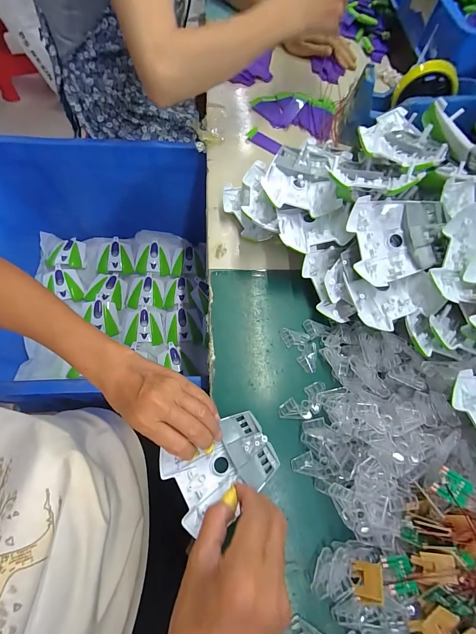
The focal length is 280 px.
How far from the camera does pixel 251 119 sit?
0.521 m

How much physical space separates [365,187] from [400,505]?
33.4 centimetres

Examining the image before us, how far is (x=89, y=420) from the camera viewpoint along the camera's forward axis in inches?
16.41

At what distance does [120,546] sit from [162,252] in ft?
2.110

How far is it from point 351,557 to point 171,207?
2.382ft

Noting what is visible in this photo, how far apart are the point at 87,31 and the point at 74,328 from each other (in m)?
0.535

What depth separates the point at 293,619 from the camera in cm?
26.6

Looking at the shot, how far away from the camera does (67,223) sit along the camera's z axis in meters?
0.739

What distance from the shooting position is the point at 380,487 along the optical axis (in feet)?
0.888

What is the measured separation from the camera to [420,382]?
0.314 m

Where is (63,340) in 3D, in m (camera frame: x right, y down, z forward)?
(-0.187, 0.026, 0.303)

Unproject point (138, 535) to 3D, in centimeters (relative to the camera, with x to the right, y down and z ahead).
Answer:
(-12.7, 28.0, 36.2)

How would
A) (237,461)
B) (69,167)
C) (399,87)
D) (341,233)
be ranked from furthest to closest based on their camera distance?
(69,167) → (399,87) → (341,233) → (237,461)

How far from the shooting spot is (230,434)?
1.033 ft

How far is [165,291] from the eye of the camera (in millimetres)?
759

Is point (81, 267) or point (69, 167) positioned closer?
point (69, 167)

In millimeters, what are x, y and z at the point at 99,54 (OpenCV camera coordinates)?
(-250, -476, 513)

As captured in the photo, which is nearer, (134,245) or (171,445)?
(171,445)

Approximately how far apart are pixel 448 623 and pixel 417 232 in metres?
0.383

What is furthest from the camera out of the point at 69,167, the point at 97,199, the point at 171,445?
the point at 97,199

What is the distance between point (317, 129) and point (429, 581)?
0.620 metres

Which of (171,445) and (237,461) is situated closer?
(171,445)

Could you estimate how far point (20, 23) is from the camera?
1.241 m
